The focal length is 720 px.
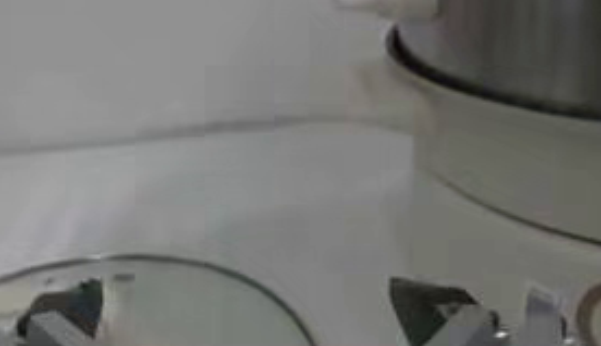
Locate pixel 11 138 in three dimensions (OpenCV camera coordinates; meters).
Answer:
(-0.295, -0.035, 0.700)

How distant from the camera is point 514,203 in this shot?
330 mm

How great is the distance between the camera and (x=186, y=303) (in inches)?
17.56

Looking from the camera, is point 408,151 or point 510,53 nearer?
point 510,53

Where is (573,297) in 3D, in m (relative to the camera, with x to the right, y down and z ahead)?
(0.114, 0.052, 0.322)

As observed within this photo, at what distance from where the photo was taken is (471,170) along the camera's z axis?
0.34 meters

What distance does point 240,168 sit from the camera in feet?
2.08

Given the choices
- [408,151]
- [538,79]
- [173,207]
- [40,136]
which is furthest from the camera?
[40,136]

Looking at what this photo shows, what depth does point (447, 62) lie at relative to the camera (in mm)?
330

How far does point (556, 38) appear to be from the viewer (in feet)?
0.92

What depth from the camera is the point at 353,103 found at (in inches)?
15.10

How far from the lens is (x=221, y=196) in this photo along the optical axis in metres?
0.59

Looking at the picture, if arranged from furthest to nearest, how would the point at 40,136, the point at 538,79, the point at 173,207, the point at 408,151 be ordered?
the point at 40,136 > the point at 408,151 > the point at 173,207 > the point at 538,79

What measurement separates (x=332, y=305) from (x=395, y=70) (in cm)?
15.5

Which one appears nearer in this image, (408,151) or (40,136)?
(408,151)

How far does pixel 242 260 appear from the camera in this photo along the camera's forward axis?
0.50 meters

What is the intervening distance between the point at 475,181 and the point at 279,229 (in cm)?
21.5

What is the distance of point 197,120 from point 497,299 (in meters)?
0.42

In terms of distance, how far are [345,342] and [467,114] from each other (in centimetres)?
15.8

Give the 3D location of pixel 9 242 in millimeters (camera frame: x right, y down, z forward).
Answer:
(-227, 54, 538)

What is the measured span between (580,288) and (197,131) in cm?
46.2

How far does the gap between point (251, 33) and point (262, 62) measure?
0.03 metres
